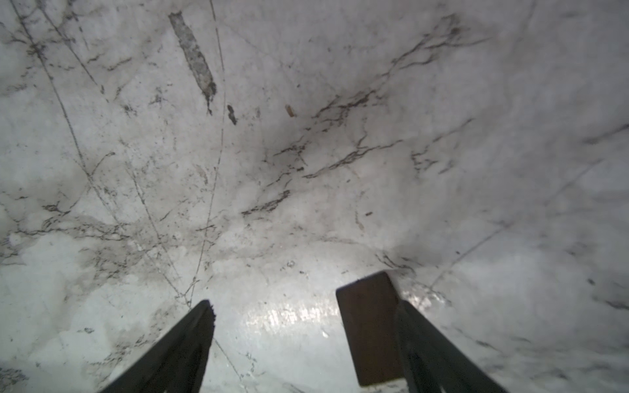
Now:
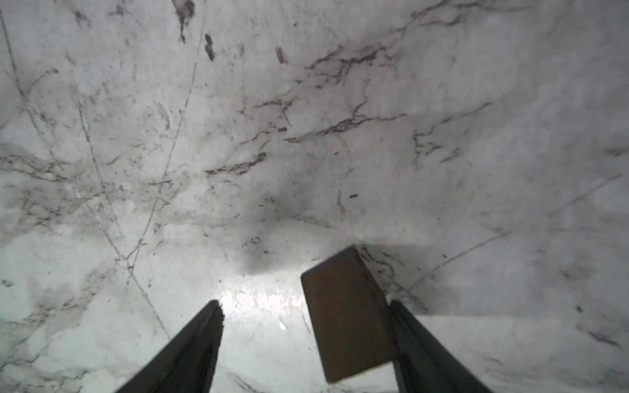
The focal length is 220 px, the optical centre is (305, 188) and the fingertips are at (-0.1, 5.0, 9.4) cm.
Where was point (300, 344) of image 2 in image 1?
[343, 348]
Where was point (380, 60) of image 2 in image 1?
[372, 100]
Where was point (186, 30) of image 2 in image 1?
[212, 104]
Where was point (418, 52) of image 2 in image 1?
[403, 89]
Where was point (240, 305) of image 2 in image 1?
[285, 321]
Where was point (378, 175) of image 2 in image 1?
[387, 193]
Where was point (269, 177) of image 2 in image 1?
[294, 210]
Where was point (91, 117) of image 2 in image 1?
[144, 184]
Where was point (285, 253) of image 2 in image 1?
[318, 270]
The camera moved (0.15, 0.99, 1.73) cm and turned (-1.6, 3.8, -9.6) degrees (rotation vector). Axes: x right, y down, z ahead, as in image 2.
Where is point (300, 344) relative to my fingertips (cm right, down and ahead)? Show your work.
Match in image 1: (343, 348)
Lens distortion: small
Without the rotation = (343, 348) rotated by (1.6, -3.8, 9.6) degrees = (302, 341)
Disparity in y = 341 − 344 = -3 px, too small to triangulate
Estimated depth ≈ 11.2 cm
Right of the camera ≈ -0.2 cm
Down from the camera ≈ 7.4 cm
From the fingertips = (right, down, depth) − fingertips = (-0.2, 7.4, 11.2) − (-0.1, 5.0, 9.4) = (-0.1, 2.4, 1.8) cm
Between the fingers? no
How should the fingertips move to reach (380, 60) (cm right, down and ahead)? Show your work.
Match in image 1: (372, 100)
Lens distortion: small
Without the rotation = (372, 100) rotated by (1.6, -3.8, 9.6) degrees = (371, 106)
Disparity in y = 106 − 60 = 46 px
Pixels from centre = 106 − 188 = -82 px
Depth = (focal length × move down − pixels from centre × move ahead) ÷ disparity = (220 × 0.99 − (-82) × 1.73) ÷ 46 = (217.8 − (-141.86)) ÷ 46 = 359.66 ÷ 46 = 7.8 cm
Right of the camera ≈ 2.7 cm
Down from the camera ≈ -4.3 cm
From the fingertips = (right, down, depth) − fingertips = (2.7, -4.3, 7.8) − (-0.1, 5.0, 9.4) = (2.8, -9.3, -1.6) cm
Between the fingers? no
